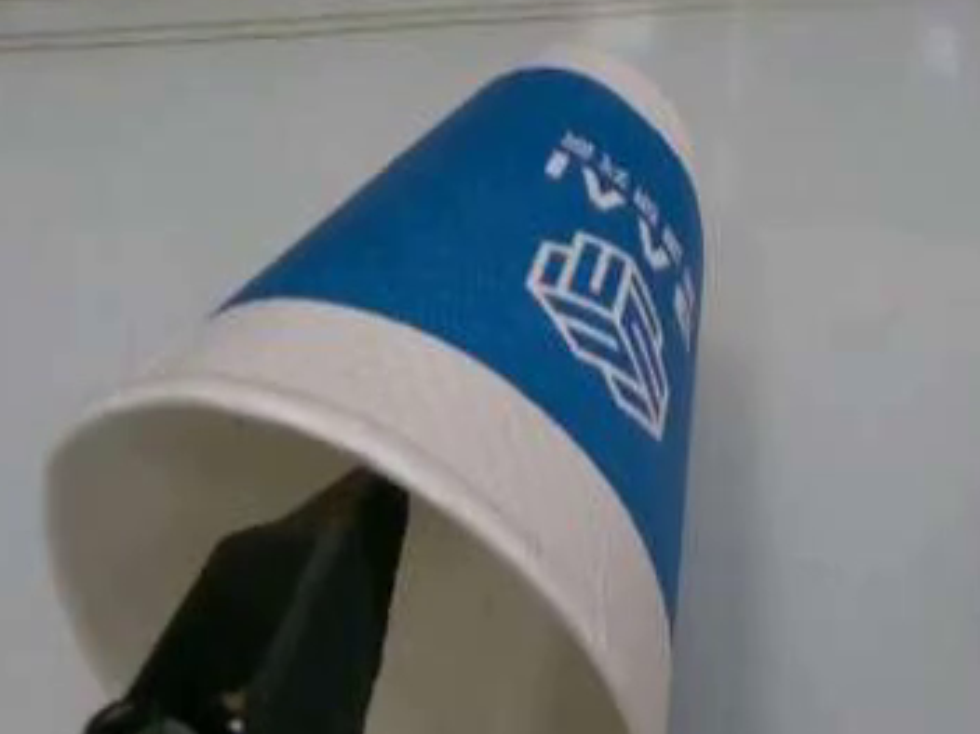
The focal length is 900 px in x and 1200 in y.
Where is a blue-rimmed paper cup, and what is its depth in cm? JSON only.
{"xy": [478, 333], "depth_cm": 11.0}
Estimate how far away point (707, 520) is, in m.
0.190
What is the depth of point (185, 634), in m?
0.087
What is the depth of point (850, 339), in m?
0.217
